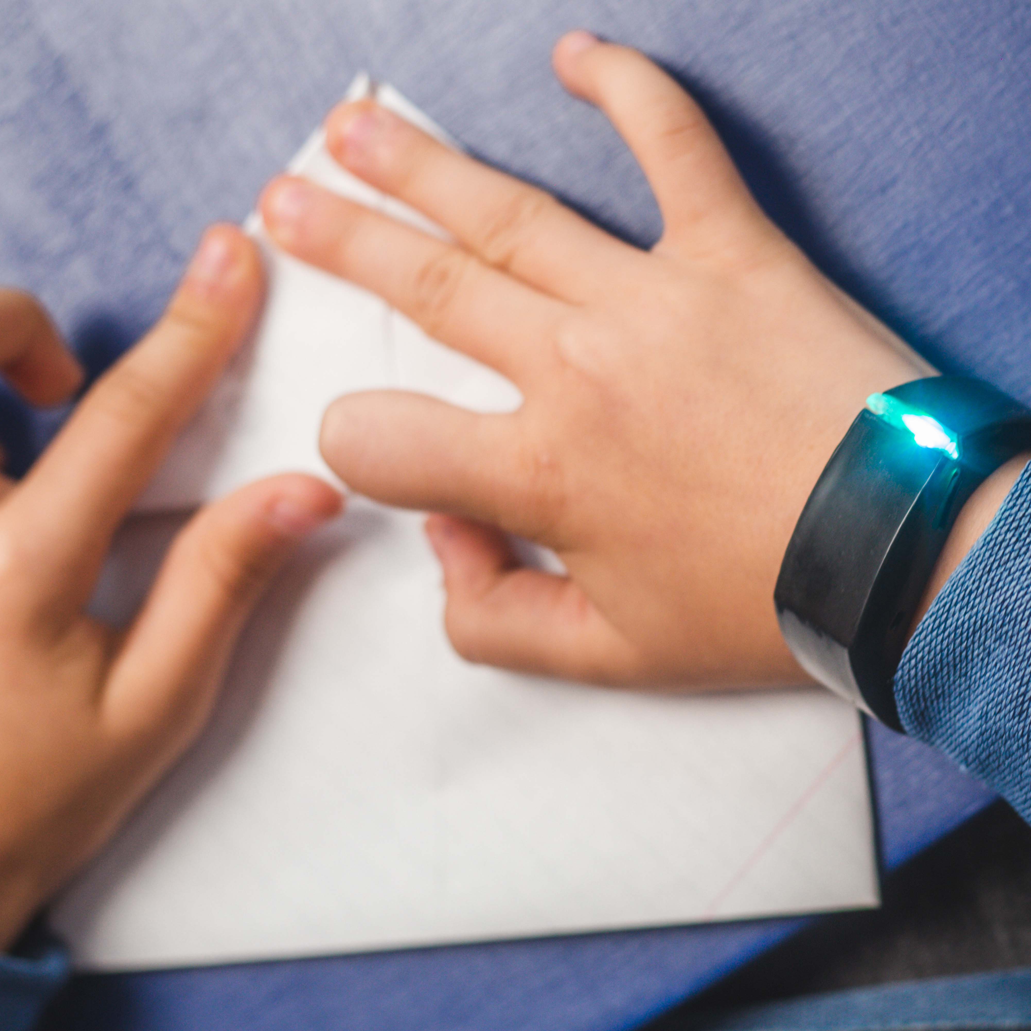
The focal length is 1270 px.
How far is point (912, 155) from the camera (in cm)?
26.6
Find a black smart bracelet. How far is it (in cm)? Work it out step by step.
Pixel: (892, 524)
Edges: (810, 672), (970, 381)
Size in the image = sqrt((970 - 810)^2 + (672 - 381)^2) = 332 px
Real size: about 5.9 cm
Distance from the camera = focal length * real size / size in the image = 1270 * 5.9 / 332 = 22.6 cm
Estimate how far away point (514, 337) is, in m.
0.28
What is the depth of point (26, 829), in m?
0.29
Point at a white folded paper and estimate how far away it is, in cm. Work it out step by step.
Pixel: (432, 735)
Edges: (144, 514), (849, 907)
Size in the image = sqrt((849 - 144)^2 + (907 - 514)^2) = 807 px
Real size: about 18.2 cm
Distance from the camera = focal length * real size / size in the image = 1270 * 18.2 / 807 = 28.6 cm
